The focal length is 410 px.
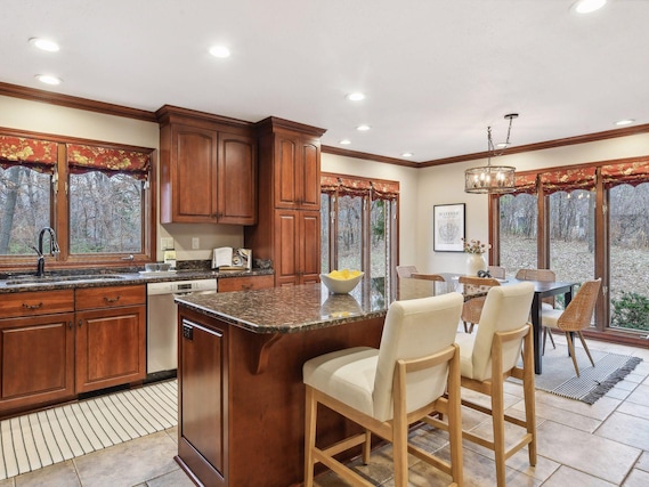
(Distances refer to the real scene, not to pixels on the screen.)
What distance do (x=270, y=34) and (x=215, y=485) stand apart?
98.4 inches

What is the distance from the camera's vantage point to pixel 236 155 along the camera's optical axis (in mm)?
4325

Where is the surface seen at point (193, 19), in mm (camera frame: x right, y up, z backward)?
(-751, 1278, -2332)

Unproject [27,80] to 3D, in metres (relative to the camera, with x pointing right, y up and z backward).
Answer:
(-2.30, 1.27, -3.14)

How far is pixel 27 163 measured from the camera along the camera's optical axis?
336cm

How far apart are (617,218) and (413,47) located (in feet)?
12.3

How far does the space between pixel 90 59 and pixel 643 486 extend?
4.14 metres

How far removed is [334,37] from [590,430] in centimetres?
300

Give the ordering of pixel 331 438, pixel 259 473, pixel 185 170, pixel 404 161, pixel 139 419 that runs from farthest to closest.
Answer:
pixel 404 161 → pixel 185 170 → pixel 139 419 → pixel 331 438 → pixel 259 473

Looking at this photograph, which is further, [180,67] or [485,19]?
[180,67]

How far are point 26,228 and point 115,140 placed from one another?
1077 mm

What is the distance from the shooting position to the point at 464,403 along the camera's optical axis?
253 cm

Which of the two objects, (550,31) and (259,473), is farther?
(550,31)

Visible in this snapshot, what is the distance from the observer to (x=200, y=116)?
3963 millimetres

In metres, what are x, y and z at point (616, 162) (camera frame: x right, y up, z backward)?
(3.33, 0.92, -4.76)

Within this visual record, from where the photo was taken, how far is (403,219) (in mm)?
6532

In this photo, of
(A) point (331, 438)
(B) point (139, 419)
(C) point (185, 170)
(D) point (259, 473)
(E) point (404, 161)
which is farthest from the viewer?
(E) point (404, 161)

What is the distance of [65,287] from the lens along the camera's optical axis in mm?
2991

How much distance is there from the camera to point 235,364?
1809 millimetres

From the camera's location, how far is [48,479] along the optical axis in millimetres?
2130

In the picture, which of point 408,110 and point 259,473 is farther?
point 408,110

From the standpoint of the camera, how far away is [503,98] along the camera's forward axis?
3.64m

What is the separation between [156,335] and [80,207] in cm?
139
